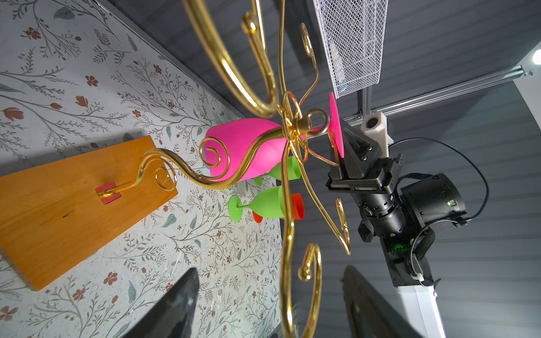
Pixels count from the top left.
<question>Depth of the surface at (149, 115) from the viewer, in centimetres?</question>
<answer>About 38.8 centimetres.</answer>
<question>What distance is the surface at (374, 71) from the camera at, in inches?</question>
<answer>17.3 inches from the camera.</answer>
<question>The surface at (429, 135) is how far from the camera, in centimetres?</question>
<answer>It's about 75.4 centimetres away.</answer>
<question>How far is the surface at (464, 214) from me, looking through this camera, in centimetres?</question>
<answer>I'd say 26.6 centimetres.</answer>
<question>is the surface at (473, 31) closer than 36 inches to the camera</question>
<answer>yes</answer>
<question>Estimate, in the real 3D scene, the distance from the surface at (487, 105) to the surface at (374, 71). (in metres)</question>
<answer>I'd say 0.615 metres.</answer>
